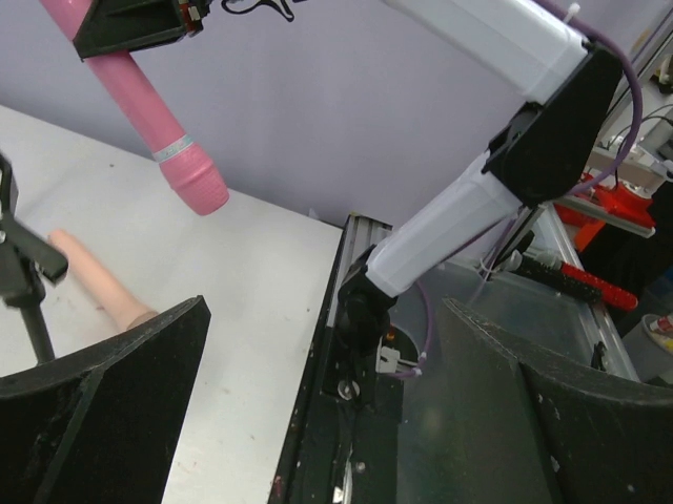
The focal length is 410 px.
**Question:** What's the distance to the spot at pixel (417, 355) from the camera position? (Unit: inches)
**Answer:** 25.1 inches

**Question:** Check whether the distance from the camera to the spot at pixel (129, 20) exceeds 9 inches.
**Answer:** yes

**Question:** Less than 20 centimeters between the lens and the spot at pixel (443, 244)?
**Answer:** no

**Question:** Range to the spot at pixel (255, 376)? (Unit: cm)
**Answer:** 53.0 centimeters

